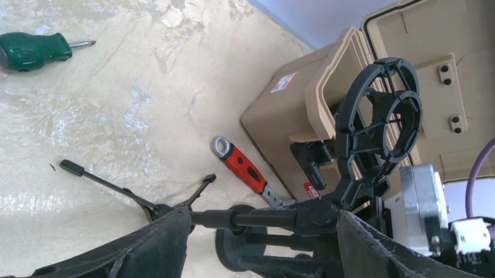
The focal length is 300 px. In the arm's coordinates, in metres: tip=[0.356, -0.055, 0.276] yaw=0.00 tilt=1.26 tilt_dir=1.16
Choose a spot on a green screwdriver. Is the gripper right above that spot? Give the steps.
Green screwdriver: pixel (22, 51)
Spot straight below the gripper: (77, 223)
Error right in the image: about -0.075 m
Error up in the image: about 0.150 m
Image right, in the arm's axes = (cos(yaw), sin(yaw)) = (cos(0.00), sin(0.00)) = (1.000, 0.000)
Image up, in the arm's axes = (-sin(yaw), cos(yaw)) = (0.000, 1.000)
Move = error right * image right + error up * image up = -0.075 * (1.000, 0.000) + 0.150 * (0.000, 1.000) = (-0.075, 0.150) m
Goal = tip + move = (0.356, -0.055) + (-0.075, 0.150) = (0.281, 0.095) m
Length of the move = sqrt((-0.075)^2 + 0.150^2) = 0.168 m
Lined up (within 0.02 m)? 0.168 >= 0.02, so no
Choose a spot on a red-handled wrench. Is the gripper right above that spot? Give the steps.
Red-handled wrench: pixel (227, 152)
Spot straight below the gripper: (77, 223)
Error right in the image: about 0.193 m
Error up in the image: about 0.119 m
Image right, in the arm's axes = (cos(yaw), sin(yaw)) = (cos(0.00), sin(0.00)) = (1.000, 0.000)
Image up, in the arm's axes = (-sin(yaw), cos(yaw)) = (0.000, 1.000)
Move = error right * image right + error up * image up = 0.193 * (1.000, 0.000) + 0.119 * (0.000, 1.000) = (0.193, 0.119) m
Goal = tip + move = (0.356, -0.055) + (0.193, 0.119) = (0.549, 0.064) m
Length of the move = sqrt(0.193^2 + 0.119^2) = 0.227 m
Lined up (within 0.02 m)? 0.227 >= 0.02, so no
